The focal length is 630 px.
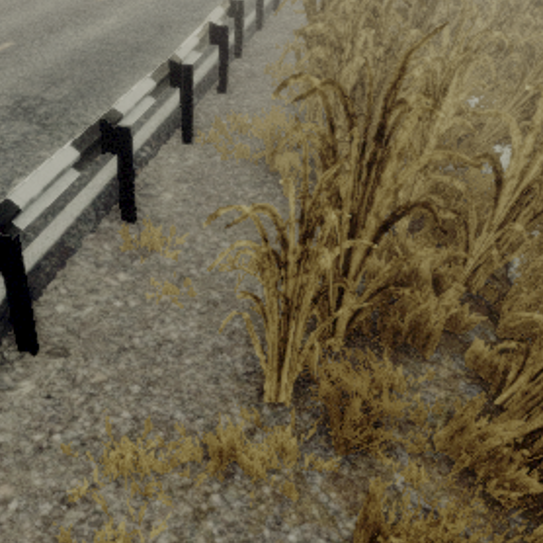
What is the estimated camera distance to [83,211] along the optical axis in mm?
5556

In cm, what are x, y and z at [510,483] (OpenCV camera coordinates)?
(120, 111, 353)

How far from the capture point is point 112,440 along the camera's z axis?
11.4 feet

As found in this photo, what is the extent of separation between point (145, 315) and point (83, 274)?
732 millimetres

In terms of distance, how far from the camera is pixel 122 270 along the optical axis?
5.00m

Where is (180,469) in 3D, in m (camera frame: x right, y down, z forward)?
(-0.51, 1.09, 3.37)

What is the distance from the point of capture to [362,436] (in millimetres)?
3466

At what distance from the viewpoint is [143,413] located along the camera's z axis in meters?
3.70

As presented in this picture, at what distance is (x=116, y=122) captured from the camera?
18.2 feet

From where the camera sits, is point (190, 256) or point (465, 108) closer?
point (190, 256)

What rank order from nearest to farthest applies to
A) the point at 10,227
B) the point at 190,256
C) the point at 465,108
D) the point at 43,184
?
the point at 10,227, the point at 43,184, the point at 190,256, the point at 465,108

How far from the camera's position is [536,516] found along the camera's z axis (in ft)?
11.7

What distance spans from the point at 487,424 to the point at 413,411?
416mm

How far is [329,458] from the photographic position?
11.2ft

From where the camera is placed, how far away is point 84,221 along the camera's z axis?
5.47 m

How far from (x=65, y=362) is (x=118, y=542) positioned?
154 cm

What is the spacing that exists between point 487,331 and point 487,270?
1.63 feet

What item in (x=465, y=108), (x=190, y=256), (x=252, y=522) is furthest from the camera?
(x=465, y=108)

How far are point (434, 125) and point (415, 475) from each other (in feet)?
9.70

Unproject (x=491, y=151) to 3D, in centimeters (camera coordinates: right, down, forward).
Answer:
(234, -132, 767)

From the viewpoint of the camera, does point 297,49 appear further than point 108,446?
Yes

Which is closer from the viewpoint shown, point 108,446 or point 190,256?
point 108,446

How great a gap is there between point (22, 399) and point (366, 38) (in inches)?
209
